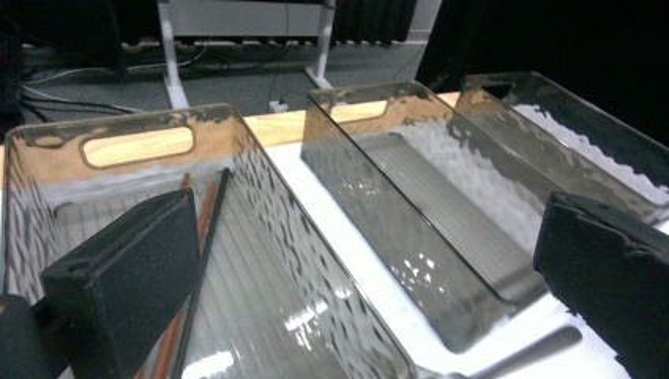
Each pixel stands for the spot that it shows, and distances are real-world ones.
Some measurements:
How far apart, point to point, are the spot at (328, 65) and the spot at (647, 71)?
157.0 cm
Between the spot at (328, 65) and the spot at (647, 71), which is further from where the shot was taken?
The spot at (328, 65)
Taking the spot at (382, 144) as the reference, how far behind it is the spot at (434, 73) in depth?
111.9 cm
